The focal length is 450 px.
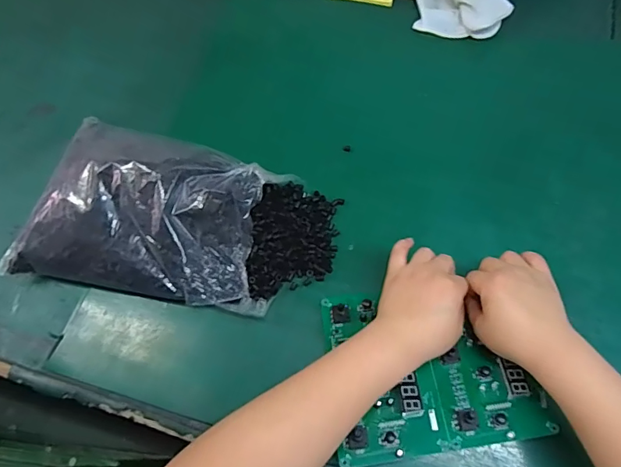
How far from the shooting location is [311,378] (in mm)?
370

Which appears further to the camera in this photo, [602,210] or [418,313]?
[602,210]

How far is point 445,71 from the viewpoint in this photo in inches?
26.31

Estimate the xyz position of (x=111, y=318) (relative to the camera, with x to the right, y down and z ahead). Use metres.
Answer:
(-0.219, 0.094, 0.526)

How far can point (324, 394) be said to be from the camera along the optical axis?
36.3cm

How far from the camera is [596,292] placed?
0.458 metres

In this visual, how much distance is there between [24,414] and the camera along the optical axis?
1.197 m

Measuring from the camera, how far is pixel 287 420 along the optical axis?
0.350 meters

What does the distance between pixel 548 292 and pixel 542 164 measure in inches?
10.46

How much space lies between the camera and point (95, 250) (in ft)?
1.675

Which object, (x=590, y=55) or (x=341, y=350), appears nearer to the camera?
(x=341, y=350)

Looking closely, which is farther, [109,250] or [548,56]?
[548,56]

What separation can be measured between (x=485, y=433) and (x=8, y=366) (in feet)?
1.640

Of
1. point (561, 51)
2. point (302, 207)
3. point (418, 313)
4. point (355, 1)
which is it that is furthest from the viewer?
point (355, 1)

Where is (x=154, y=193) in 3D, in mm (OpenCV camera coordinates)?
(-160, -42, 483)

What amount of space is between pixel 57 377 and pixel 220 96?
0.402 metres

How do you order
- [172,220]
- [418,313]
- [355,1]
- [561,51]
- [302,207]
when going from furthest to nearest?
[355,1] → [561,51] → [302,207] → [172,220] → [418,313]

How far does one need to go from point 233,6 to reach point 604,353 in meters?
0.712

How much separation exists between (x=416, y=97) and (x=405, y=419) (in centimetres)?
46.7

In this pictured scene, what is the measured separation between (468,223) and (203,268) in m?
0.305

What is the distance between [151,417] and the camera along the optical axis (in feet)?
1.578

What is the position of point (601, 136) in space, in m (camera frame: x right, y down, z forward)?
(0.383, -0.128, 0.562)

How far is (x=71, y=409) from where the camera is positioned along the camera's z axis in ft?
3.975
